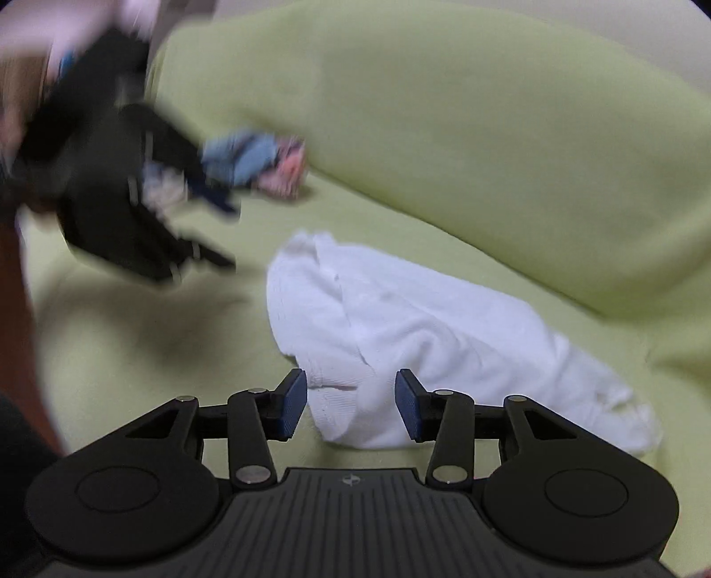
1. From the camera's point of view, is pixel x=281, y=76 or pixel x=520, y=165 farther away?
Pixel x=281, y=76
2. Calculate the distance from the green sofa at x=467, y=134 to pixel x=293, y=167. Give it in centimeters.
27.5cm
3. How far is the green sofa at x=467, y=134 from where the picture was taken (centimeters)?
43.6cm
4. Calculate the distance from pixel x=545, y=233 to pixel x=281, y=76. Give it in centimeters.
61.1cm
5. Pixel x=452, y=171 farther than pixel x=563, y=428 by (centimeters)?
40.8cm
